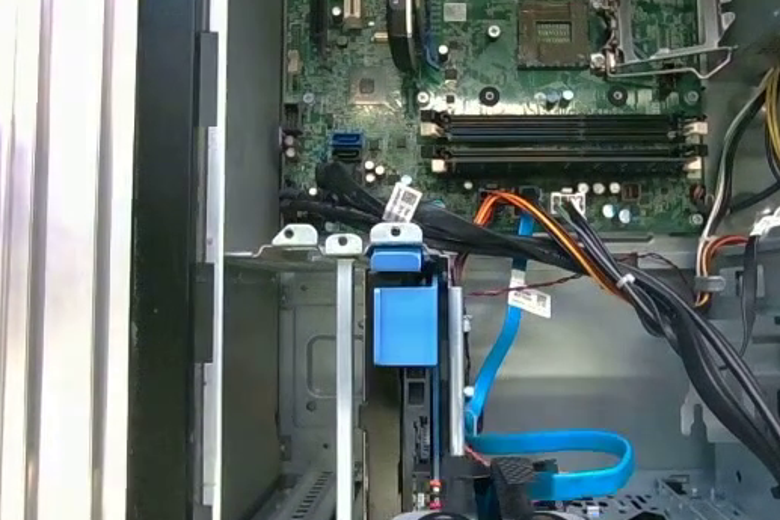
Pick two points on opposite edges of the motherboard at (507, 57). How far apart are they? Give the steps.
Real size ≈ 24.0 cm
Edge pixels: (286, 52), (702, 62)
Size in the image = √((702 - 286)² + (62 - 52)²) = 416 px
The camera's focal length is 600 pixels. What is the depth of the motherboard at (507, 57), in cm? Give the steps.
Distance = focal length × real size / size in the image = 600 × 24.0 / 416 = 34.6 cm
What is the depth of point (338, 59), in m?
0.353
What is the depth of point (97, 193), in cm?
36.6
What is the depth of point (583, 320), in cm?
36.3
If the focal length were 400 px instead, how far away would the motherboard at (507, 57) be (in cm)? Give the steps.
Distance = focal length × real size / size in the image = 400 × 24.0 / 416 = 23.1 cm
